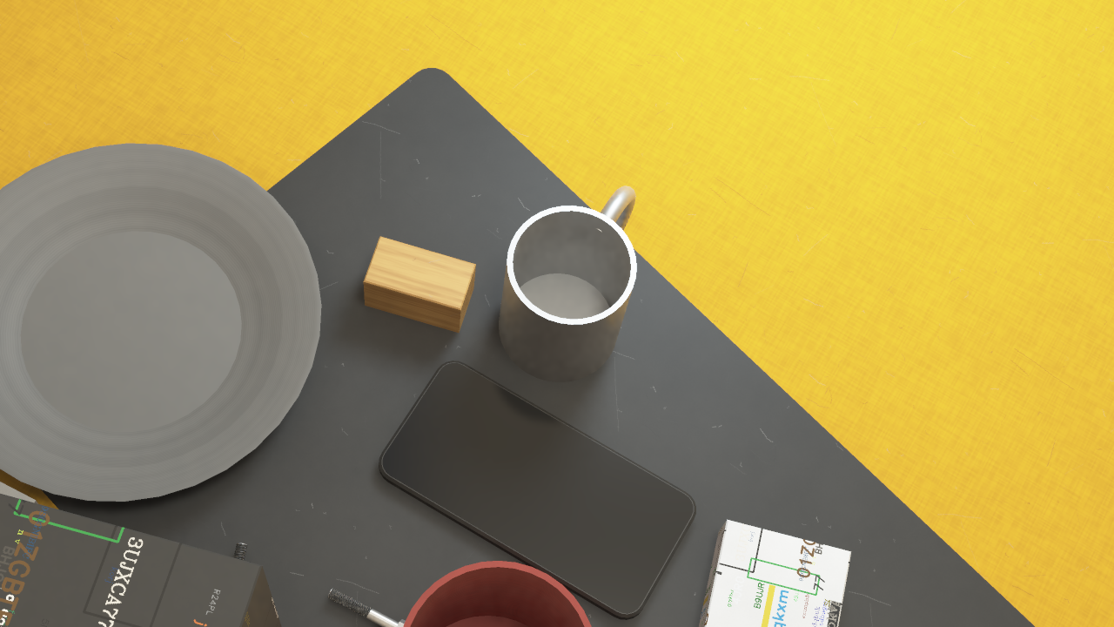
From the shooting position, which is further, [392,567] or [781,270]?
[781,270]

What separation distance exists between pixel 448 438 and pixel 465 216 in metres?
0.136

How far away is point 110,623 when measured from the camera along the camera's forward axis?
678mm

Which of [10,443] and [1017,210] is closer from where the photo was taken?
[10,443]

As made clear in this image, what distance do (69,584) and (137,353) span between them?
9.61 inches

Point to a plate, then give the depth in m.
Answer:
(146, 320), 0.916 m

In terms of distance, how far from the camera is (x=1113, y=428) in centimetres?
94.3

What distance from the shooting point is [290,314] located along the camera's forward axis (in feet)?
2.988

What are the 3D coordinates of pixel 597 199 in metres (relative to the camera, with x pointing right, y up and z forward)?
(0.023, 0.066, 0.972)

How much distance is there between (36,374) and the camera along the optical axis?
2.949ft

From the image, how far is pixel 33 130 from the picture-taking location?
95.9cm

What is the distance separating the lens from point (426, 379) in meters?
0.921

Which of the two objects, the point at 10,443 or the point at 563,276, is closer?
the point at 10,443

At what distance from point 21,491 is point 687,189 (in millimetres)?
405

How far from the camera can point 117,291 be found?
0.921 m

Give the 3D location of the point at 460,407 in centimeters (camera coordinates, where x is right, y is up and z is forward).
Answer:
(-5.2, -5.1, 90.7)

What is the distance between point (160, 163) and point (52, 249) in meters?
0.075

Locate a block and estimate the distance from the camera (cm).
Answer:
(419, 284), 90.5 cm

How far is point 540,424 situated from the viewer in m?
0.907
